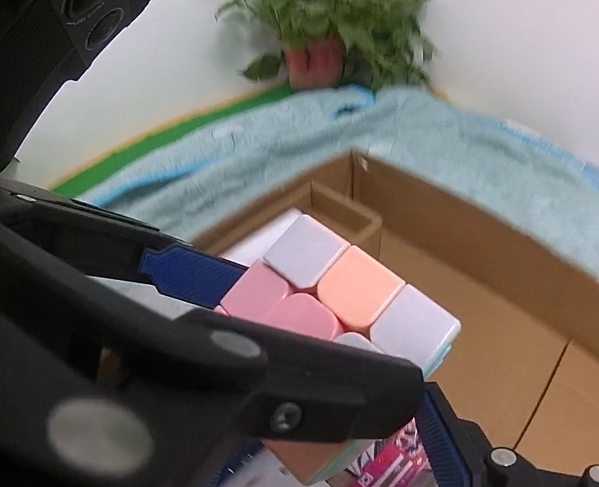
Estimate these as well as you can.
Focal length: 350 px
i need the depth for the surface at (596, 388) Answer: I'd estimate 8.8 inches.
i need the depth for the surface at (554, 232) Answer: I'd estimate 16.3 inches.
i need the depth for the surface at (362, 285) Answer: I'd estimate 4.9 inches.
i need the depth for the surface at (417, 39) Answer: I'd estimate 27.9 inches.
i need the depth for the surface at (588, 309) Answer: I'd estimate 9.3 inches.
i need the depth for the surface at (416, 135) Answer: I'd estimate 24.8 inches.
